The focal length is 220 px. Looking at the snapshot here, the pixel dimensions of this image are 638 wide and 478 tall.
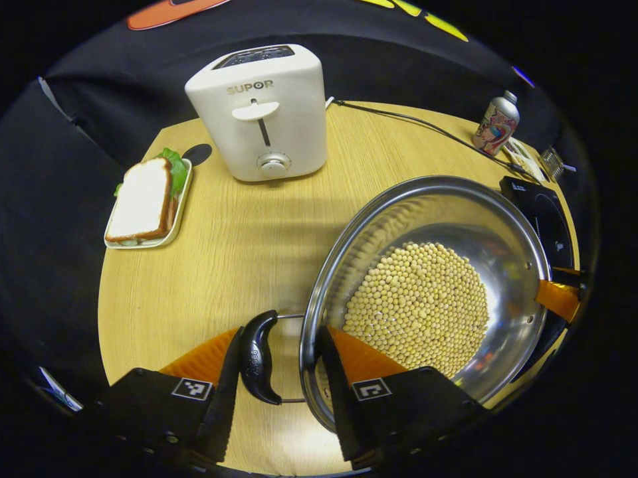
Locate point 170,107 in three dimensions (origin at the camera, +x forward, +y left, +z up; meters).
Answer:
(0.278, 0.293, 0.321)

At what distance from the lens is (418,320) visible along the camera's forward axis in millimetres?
169

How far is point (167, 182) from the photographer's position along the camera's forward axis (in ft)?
0.643

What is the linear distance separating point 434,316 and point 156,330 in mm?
290

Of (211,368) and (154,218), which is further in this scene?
(154,218)

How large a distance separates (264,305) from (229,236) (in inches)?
3.50

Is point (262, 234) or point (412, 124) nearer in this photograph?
point (262, 234)

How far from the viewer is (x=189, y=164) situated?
230 mm

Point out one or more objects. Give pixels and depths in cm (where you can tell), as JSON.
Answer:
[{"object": "black side handle", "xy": [258, 358], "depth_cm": 10.8}, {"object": "small tray", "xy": [178, 218], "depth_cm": 20.3}, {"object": "white toaster", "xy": [264, 113], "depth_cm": 13.2}, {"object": "steel pot", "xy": [503, 220]}]

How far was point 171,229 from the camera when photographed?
19.3 cm

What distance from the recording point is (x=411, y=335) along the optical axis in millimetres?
163

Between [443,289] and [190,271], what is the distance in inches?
10.29

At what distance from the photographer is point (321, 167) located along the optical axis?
246 mm

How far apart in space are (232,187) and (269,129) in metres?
0.105

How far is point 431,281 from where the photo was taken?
185 millimetres

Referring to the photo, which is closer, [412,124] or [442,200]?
[442,200]

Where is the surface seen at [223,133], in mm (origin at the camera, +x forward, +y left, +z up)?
(155, 82, 110)

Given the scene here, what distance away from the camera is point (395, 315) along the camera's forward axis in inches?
6.76
